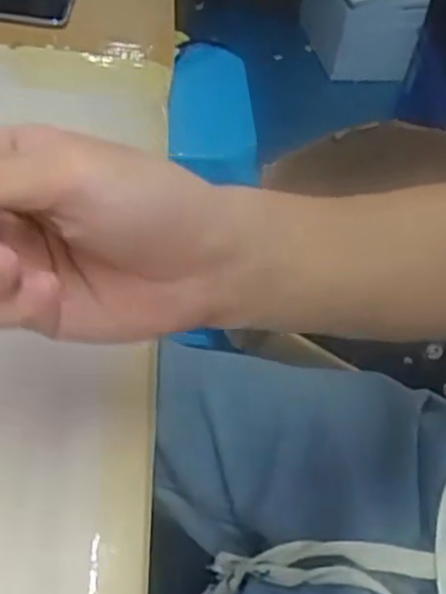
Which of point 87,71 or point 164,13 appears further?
point 164,13

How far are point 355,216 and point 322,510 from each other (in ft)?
0.815

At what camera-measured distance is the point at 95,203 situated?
23.2 centimetres

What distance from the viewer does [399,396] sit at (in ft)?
1.828

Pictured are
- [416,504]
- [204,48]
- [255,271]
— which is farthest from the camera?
[204,48]

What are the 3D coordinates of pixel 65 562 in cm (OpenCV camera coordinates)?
(-6.1, 10.3, 28.4)

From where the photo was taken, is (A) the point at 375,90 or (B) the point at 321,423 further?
(A) the point at 375,90

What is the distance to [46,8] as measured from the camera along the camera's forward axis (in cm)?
55.9

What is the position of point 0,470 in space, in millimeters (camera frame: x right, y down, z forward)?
(-93, 72, 301)

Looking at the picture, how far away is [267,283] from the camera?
28.7 centimetres

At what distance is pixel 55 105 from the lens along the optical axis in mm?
489

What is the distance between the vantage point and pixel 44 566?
282 millimetres

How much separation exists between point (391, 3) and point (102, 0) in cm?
155.1

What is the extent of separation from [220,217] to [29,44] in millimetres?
334

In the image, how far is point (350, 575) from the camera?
444mm

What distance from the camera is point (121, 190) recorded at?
23.7 cm

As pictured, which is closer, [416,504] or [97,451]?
[97,451]

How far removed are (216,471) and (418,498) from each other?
14.6 centimetres

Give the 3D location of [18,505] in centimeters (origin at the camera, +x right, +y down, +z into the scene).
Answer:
(-8.3, 8.4, 29.4)

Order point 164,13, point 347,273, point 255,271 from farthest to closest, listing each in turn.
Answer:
point 164,13, point 347,273, point 255,271

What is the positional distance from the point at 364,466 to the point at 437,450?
52mm

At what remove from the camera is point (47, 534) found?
0.289m

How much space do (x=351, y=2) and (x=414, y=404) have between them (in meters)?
1.683
